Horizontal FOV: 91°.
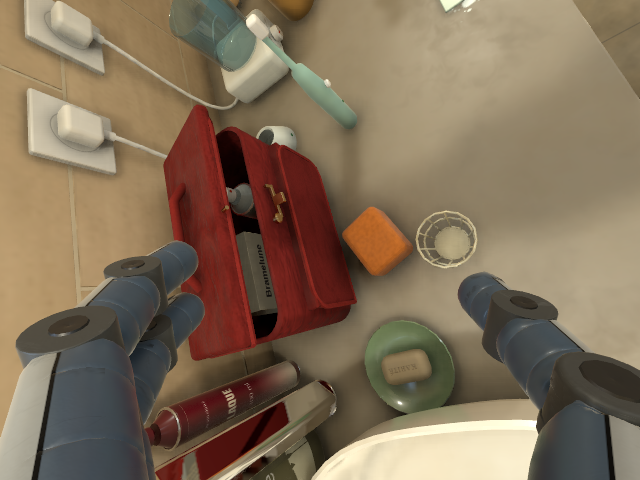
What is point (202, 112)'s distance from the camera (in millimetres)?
329

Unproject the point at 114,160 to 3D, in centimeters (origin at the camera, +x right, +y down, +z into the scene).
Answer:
(-25.9, -10.0, 39.7)

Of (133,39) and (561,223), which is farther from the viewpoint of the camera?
(133,39)

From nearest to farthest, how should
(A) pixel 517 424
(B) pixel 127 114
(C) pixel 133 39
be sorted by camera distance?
(A) pixel 517 424 < (B) pixel 127 114 < (C) pixel 133 39

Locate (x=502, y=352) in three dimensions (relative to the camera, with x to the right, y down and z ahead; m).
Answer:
(0.055, 0.034, 0.095)

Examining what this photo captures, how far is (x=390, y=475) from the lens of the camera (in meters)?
0.373

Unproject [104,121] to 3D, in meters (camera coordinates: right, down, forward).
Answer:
(-0.278, -0.153, 0.406)

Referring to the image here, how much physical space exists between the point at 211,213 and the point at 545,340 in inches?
10.91

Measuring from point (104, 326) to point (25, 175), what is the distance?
14.32 inches

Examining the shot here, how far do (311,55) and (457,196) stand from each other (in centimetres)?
34.7

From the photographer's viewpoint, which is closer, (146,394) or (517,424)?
(146,394)

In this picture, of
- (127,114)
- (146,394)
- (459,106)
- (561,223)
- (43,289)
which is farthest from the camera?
(127,114)

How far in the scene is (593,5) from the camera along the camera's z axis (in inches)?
36.52

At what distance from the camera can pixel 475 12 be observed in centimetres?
40.3

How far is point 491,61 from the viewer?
0.387m

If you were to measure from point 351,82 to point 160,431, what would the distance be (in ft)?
1.662

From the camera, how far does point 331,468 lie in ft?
0.977

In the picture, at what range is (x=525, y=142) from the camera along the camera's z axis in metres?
0.361

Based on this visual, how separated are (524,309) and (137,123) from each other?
1.732ft

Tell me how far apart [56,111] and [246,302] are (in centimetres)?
32.0

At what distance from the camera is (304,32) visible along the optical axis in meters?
0.545

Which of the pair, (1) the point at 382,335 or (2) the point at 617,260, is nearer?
(2) the point at 617,260

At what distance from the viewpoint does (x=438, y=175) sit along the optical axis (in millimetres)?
407
